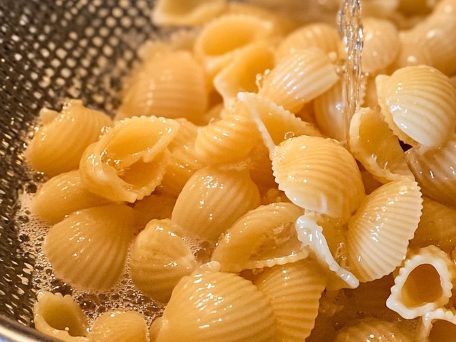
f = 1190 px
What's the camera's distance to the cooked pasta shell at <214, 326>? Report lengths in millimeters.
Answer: 285
